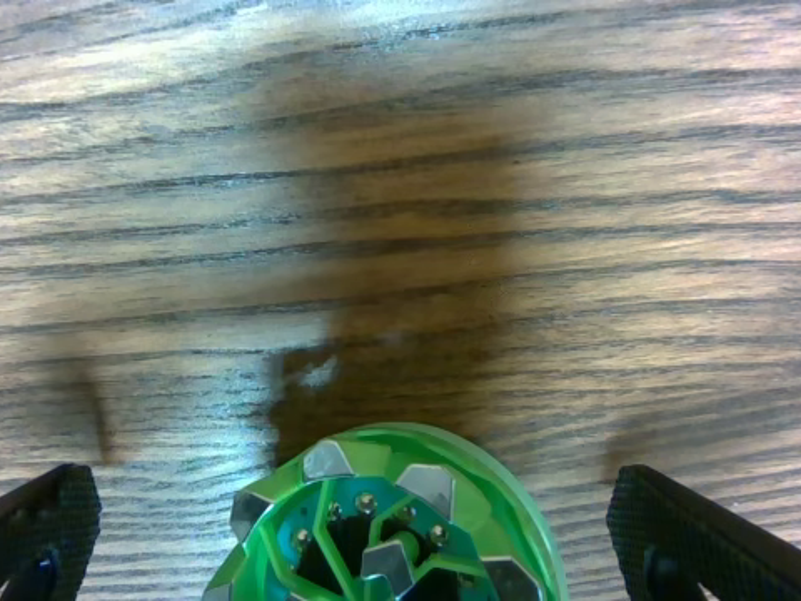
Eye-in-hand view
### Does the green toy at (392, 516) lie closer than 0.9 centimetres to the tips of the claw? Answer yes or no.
no

